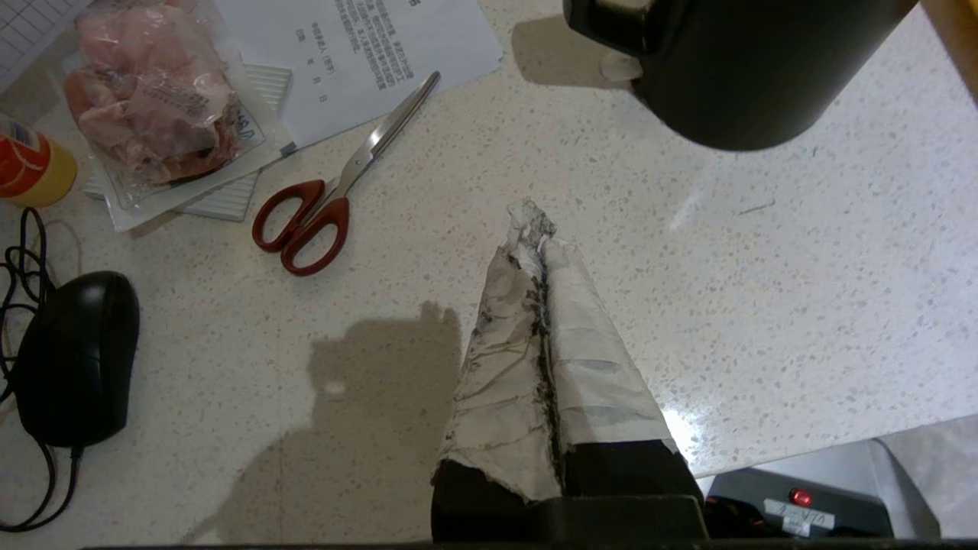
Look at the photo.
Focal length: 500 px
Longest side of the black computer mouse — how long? Approximately 5 inches
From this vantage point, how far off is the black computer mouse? Approximately 13 inches
